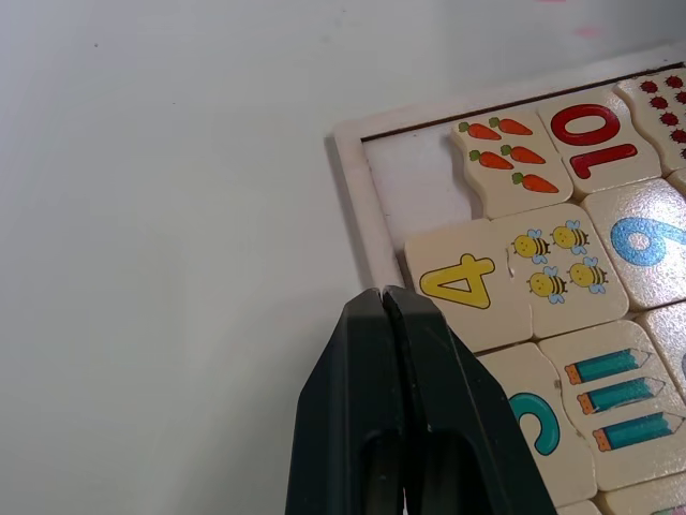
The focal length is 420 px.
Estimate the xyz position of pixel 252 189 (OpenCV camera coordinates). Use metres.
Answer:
(-0.030, -0.021, 0.136)

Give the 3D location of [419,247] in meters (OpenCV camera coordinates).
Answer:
(0.021, -0.002, 0.120)

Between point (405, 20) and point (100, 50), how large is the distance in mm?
121

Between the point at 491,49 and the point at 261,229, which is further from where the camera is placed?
the point at 491,49

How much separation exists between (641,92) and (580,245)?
0.203ft

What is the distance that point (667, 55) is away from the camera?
145 mm

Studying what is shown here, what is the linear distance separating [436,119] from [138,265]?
0.106 metres

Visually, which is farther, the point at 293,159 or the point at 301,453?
the point at 293,159

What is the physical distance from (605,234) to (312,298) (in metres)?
0.084

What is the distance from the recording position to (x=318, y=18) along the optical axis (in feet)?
0.537

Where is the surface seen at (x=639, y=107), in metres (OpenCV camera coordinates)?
(0.094, -0.047, 0.134)

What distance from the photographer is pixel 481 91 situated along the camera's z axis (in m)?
0.143

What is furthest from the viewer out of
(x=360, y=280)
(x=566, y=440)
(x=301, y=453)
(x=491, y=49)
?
(x=491, y=49)

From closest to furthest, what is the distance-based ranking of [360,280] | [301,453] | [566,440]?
[301,453], [566,440], [360,280]

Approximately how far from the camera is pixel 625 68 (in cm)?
14.3

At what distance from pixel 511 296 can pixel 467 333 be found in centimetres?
1.6

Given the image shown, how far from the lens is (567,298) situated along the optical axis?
11.1 centimetres

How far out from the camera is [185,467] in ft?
0.347

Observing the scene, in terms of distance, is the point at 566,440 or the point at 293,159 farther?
the point at 293,159

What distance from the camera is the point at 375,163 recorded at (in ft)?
0.449

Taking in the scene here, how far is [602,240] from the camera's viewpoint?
11.7 centimetres

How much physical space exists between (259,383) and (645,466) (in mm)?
93

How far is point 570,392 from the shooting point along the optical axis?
0.334 ft
